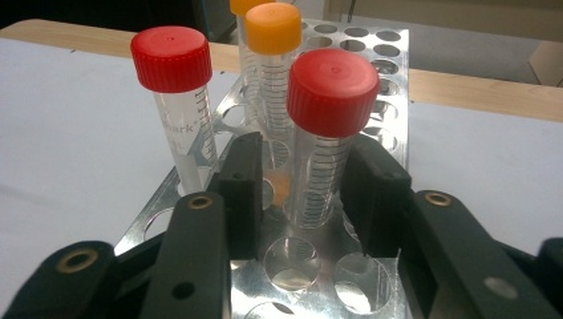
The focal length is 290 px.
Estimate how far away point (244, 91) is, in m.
0.168
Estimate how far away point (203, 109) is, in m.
0.091
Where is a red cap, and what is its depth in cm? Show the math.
Position in the image: (169, 48)
Edge pixels: (134, 64), (209, 54)
Span in the image = √((209 − 134)² + (64 − 54)²) = 76 px
Actual span ≈ 2.0 cm
Distance = focal length × actual span / span in the image = 290 × 2.0 / 76 = 7.6 cm
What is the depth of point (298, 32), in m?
0.105
